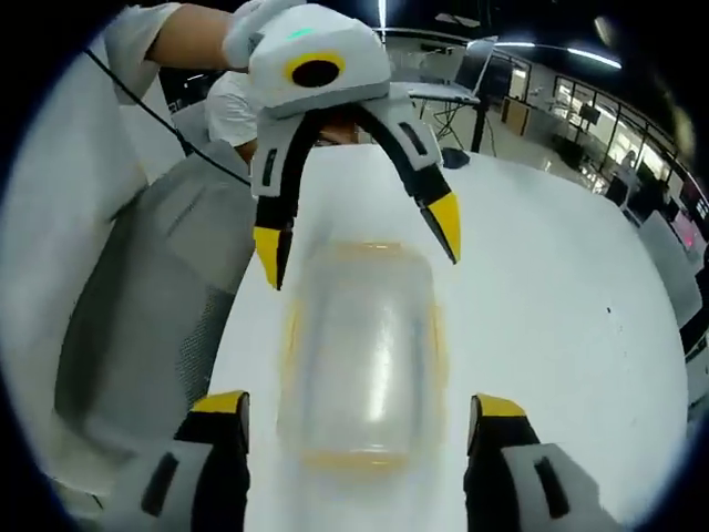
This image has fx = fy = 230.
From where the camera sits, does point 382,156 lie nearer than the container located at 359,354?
nope
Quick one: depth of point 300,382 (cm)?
21.0
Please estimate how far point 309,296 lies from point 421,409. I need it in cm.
17.4
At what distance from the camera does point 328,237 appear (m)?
0.328
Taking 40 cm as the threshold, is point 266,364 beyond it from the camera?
nope
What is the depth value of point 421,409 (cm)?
18.8
